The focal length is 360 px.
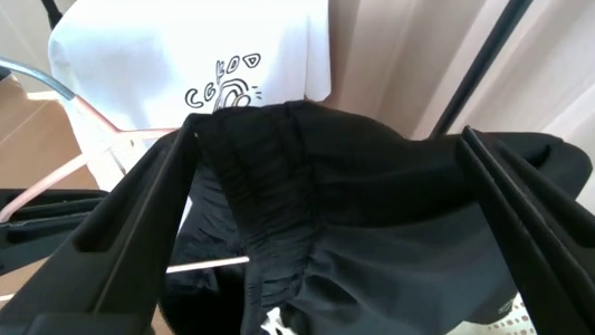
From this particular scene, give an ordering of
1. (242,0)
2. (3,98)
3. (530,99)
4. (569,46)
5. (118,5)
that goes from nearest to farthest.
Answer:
(118,5) → (242,0) → (569,46) → (530,99) → (3,98)

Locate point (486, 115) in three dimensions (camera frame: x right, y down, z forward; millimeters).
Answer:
(444, -122, 836)

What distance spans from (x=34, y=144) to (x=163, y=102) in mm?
1342

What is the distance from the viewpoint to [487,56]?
39.6 centimetres

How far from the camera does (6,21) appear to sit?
1274 mm

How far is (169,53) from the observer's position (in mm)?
507

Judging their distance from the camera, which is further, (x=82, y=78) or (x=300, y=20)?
(x=300, y=20)

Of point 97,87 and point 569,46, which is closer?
point 97,87

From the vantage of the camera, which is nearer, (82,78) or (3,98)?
(82,78)

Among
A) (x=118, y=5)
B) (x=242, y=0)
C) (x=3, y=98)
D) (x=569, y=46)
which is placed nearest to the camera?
(x=118, y=5)

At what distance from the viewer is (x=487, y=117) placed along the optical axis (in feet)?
2.75

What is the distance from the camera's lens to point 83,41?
42.5cm

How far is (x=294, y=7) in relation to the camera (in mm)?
600

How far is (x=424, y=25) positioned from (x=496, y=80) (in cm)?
21.5

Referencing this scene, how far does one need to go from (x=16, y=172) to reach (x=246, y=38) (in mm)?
1381

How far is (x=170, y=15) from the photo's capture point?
1.525ft

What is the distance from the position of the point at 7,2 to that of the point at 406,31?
1303 mm

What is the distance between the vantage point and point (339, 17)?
0.69m

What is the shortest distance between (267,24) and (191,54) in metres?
0.14

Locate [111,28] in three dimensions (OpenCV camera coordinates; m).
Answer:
(-0.229, -0.171, 0.436)

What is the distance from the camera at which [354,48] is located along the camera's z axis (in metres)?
0.74

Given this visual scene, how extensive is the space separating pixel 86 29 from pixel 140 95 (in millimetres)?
127

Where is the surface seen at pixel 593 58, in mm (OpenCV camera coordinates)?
(516, -190, 609)
